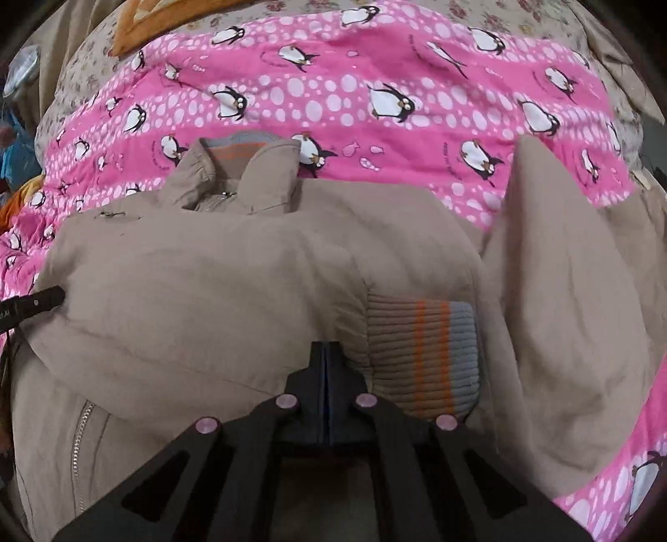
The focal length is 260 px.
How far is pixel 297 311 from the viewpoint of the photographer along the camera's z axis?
11.1 cm

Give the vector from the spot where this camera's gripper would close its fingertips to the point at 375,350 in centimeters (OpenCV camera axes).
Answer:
(2.1, -1.0, -2.8)

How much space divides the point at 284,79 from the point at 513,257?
0.28 metres

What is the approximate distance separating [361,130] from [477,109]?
0.449ft

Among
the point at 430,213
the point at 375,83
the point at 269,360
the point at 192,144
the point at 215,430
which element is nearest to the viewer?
the point at 215,430

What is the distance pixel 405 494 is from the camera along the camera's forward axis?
0.04 m

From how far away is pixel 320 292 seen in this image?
11.6 cm

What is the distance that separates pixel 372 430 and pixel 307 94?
291mm

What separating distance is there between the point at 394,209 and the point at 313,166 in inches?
5.15

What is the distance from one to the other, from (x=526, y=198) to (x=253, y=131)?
0.26 m

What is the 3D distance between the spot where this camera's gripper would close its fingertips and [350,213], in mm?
96

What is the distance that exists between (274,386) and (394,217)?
12.2cm

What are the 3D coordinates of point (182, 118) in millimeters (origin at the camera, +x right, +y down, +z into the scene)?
(-181, -215, 242)

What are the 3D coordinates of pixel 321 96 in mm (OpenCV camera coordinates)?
(-1, -199, 218)

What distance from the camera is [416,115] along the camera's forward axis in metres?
0.21

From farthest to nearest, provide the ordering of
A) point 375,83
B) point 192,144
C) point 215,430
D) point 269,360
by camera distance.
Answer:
point 192,144 > point 375,83 > point 269,360 > point 215,430

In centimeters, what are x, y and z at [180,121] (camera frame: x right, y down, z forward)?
(-18.4, -21.1, 24.4)

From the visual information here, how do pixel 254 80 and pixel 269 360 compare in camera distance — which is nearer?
pixel 269 360

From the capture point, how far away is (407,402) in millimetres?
87

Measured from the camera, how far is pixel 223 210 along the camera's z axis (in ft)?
0.64

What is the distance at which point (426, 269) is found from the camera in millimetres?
126

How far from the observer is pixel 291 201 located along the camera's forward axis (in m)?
0.20

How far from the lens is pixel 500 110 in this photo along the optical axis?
7.00 inches

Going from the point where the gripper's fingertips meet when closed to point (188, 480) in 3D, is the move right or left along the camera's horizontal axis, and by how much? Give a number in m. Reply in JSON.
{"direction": "left", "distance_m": 0.033}

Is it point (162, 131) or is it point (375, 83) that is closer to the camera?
point (375, 83)

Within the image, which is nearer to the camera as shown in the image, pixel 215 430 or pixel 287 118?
pixel 215 430

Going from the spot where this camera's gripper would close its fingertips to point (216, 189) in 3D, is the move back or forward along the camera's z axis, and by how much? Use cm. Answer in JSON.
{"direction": "forward", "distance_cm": 10.3}
